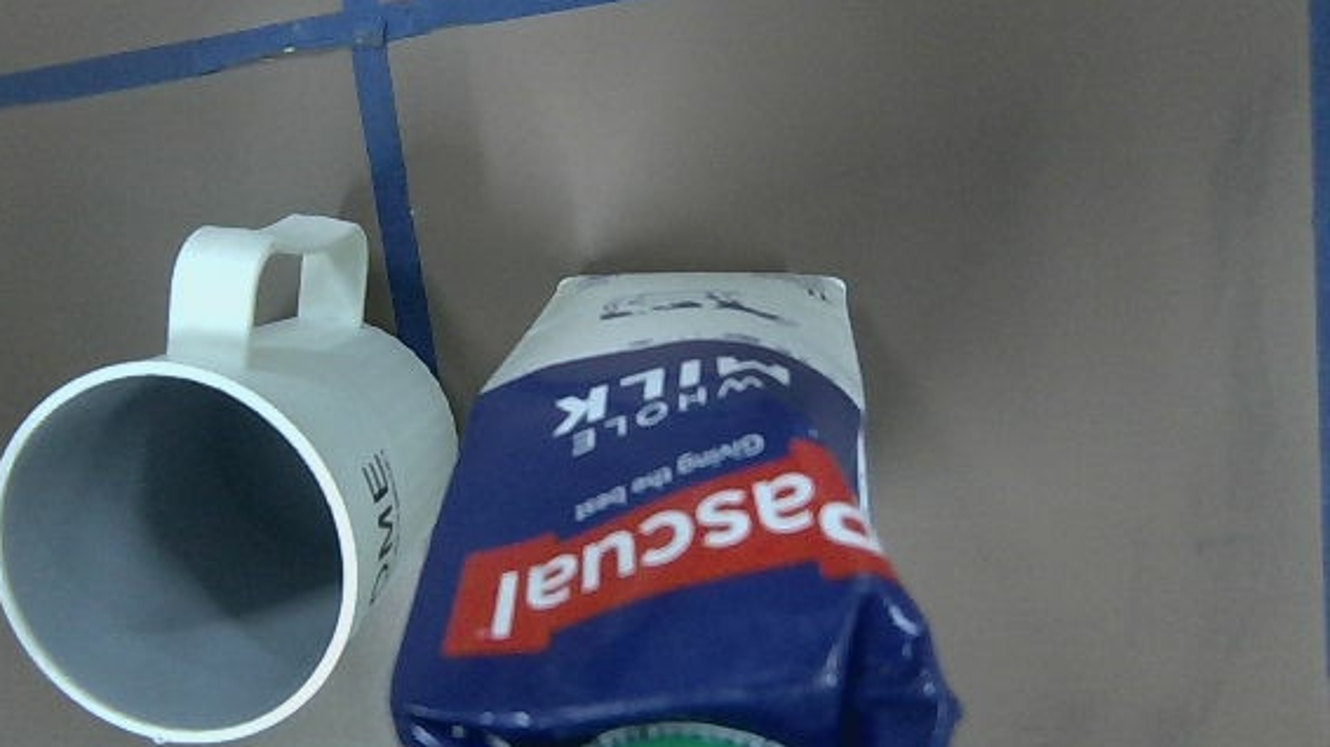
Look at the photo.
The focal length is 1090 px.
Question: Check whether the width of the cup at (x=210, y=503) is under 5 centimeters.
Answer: nope

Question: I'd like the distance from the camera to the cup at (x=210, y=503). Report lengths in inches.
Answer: 12.0 inches

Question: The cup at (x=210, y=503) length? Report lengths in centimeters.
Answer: 11.2 centimeters

